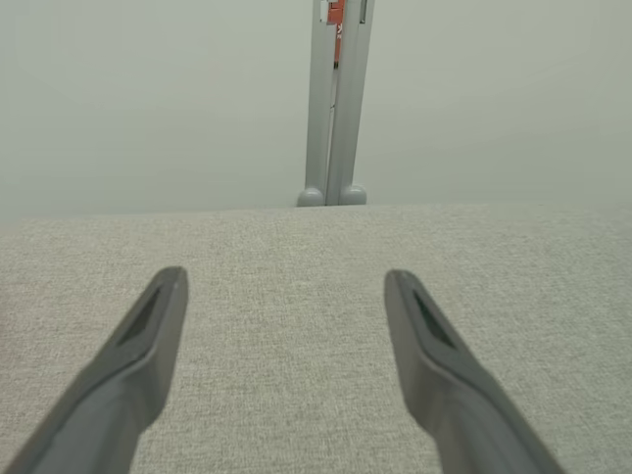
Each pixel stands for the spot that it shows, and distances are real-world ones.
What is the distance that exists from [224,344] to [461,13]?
0.577 m

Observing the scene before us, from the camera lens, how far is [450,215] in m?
0.386

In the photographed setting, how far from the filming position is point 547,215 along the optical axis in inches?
15.93

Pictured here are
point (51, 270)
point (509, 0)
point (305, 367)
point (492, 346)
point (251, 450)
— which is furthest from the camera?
point (509, 0)

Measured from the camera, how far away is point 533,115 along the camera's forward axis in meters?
0.736

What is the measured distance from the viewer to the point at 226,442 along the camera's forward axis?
0.189 meters

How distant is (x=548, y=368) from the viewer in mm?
238

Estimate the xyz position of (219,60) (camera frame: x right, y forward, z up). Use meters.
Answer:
(-0.121, 0.604, 0.224)

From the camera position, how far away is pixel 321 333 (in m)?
0.249

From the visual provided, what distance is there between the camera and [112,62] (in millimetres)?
574

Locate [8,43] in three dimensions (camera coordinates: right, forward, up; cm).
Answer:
(-36.4, 53.7, 23.1)

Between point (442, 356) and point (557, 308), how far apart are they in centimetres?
23.1

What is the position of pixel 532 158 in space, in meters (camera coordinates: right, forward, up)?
(0.333, 0.775, 0.121)

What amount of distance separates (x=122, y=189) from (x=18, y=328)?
44.9 centimetres

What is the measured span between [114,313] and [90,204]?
46.5 centimetres

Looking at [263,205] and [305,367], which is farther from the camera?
[263,205]

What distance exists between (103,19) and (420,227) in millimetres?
453

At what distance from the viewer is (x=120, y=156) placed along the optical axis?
2.074 ft

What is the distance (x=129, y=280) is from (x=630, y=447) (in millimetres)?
263

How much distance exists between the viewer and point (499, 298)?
0.937 feet

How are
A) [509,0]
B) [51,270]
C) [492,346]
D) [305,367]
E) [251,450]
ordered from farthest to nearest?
[509,0] > [51,270] > [492,346] > [305,367] > [251,450]

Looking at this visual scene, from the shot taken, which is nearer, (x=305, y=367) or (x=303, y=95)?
(x=305, y=367)

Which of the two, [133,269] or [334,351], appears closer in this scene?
[334,351]
